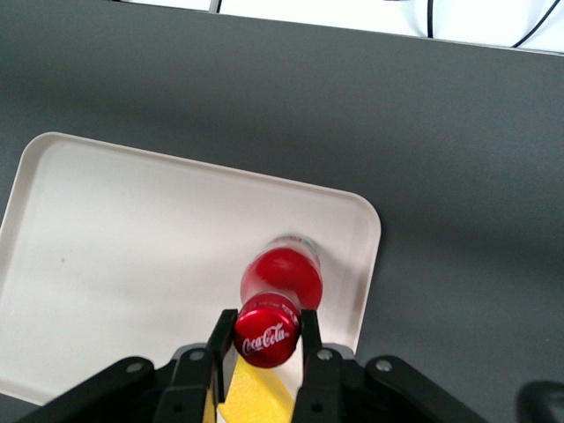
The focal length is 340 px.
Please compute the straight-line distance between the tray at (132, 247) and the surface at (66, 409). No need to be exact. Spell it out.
Twenty-seven centimetres
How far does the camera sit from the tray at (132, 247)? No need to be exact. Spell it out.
Thirty-four centimetres
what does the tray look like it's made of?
smooth, hard plastic
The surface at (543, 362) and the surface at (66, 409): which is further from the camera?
The surface at (543, 362)
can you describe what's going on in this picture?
a black two-fingered gripper is reaching over a coca-cola bottle with a red cap, which is on an off-white tray. the tray sits on a plain dark grey surface, and there's something yellow between the gripper's fingers near the bottom. a few dark cables show against a bright white area at the top.
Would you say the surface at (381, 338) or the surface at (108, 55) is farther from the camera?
The surface at (108, 55)
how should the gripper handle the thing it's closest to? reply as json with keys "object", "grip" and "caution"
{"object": "coca-cola bottle", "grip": "close the jaws evenly on both sides, just under the cap", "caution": "keep it upright and don't squeeze too hard"}
